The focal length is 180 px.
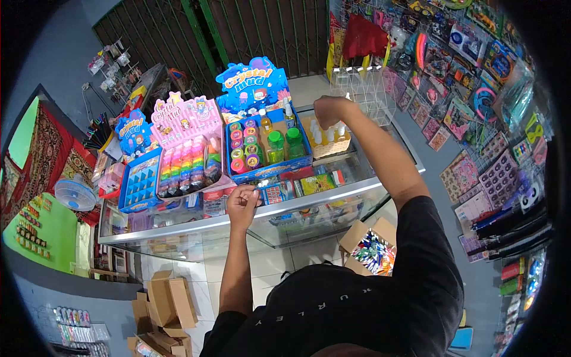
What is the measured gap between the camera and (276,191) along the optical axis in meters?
0.744

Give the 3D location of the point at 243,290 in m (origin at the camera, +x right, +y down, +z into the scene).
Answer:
(-0.089, 0.271, 0.394)

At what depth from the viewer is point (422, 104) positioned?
3.301 feet

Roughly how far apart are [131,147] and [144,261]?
65.51 inches

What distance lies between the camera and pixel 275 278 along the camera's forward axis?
1.304m

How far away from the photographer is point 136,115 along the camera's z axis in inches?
21.28

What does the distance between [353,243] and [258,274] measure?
2.761 ft

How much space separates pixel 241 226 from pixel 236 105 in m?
0.393

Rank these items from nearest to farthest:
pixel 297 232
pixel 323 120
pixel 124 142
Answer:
pixel 323 120, pixel 124 142, pixel 297 232

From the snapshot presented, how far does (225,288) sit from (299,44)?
2.551 m

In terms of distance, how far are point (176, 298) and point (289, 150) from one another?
1466 millimetres

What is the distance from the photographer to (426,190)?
270mm

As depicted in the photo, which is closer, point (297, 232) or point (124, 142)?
point (124, 142)

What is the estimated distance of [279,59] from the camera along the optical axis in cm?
202.5

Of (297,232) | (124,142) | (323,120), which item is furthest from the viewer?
(297,232)

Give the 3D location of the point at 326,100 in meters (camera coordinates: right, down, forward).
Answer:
(0.115, -0.200, 0.411)

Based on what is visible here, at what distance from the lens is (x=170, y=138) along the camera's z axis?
0.598 metres

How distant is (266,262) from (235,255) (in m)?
1.040

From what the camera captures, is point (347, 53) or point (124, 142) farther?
point (347, 53)

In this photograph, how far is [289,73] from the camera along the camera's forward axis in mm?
2293

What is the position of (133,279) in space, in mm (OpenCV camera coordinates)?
(-1723, 1155, 1394)

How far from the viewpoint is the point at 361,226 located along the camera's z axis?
0.882m
